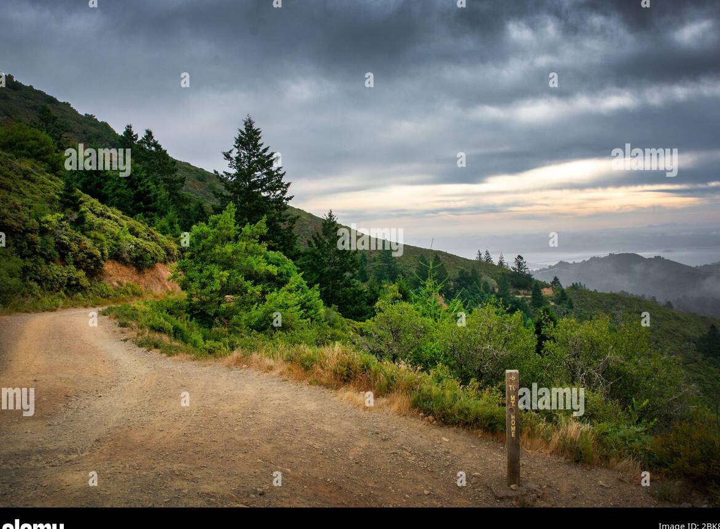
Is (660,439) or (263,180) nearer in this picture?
(660,439)

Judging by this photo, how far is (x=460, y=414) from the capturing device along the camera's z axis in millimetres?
8177

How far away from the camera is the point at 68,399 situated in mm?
9054

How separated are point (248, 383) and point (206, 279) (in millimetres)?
8487

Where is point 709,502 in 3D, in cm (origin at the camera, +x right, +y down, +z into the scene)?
(485, 331, 554)

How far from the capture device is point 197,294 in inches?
715

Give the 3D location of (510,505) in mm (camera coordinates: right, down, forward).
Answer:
(2058, 3290, 5500)

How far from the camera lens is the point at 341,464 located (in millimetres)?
6288

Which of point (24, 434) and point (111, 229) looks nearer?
point (24, 434)

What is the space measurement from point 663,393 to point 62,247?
101ft

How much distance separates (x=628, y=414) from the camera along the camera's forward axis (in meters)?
12.1

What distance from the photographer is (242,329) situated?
17.7 meters

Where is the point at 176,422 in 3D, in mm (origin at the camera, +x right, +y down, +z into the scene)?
(-3435, 2968, 7753)

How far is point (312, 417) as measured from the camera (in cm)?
827

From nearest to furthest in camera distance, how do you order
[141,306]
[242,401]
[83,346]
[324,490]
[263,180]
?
[324,490], [242,401], [83,346], [141,306], [263,180]

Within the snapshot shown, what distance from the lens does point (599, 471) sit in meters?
6.59

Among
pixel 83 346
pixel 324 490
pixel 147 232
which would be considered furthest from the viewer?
pixel 147 232

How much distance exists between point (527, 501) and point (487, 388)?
545 centimetres

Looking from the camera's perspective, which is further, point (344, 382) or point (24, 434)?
point (344, 382)

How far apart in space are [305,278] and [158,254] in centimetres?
1389

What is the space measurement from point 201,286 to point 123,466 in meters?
13.1

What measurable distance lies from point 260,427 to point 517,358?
10467mm
